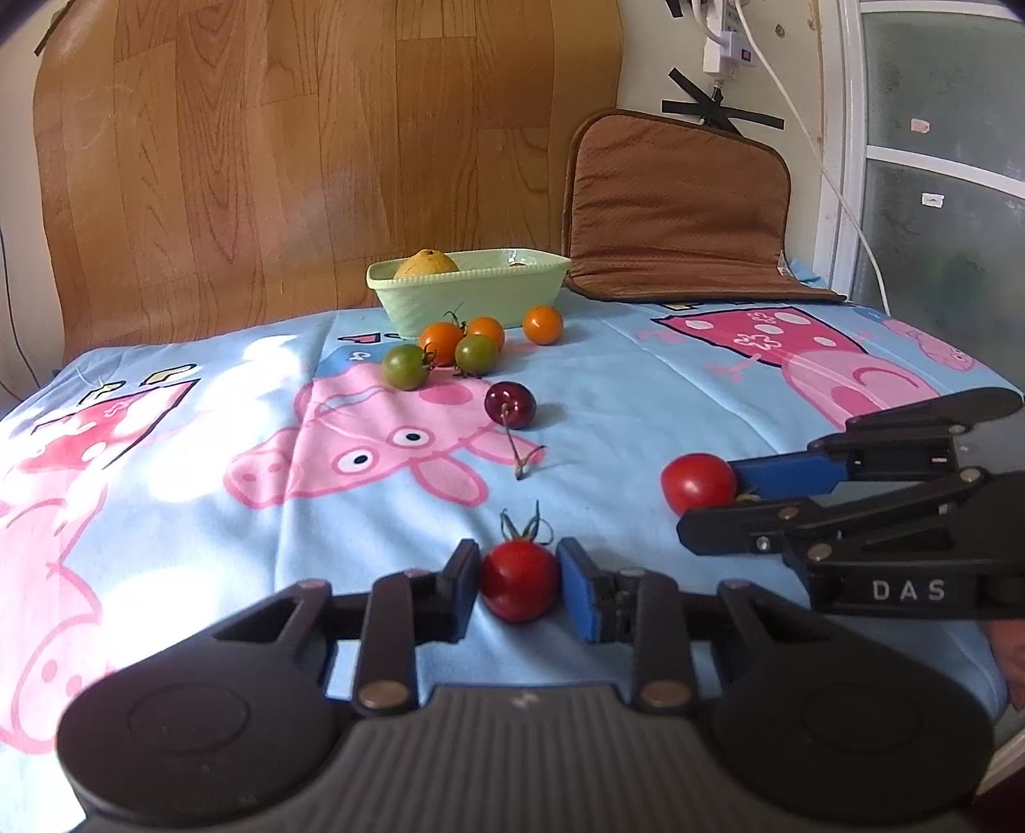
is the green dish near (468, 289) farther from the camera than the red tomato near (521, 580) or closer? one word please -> farther
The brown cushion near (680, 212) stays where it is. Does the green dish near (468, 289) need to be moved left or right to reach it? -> right
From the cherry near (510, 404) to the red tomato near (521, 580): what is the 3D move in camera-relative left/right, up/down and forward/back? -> 0.006 meters right / 0.060 meters down / 0.102 meters back
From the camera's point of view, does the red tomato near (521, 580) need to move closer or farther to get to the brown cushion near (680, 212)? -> farther
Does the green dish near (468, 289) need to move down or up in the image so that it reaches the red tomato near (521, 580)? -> down
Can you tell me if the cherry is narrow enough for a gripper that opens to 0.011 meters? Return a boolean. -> false
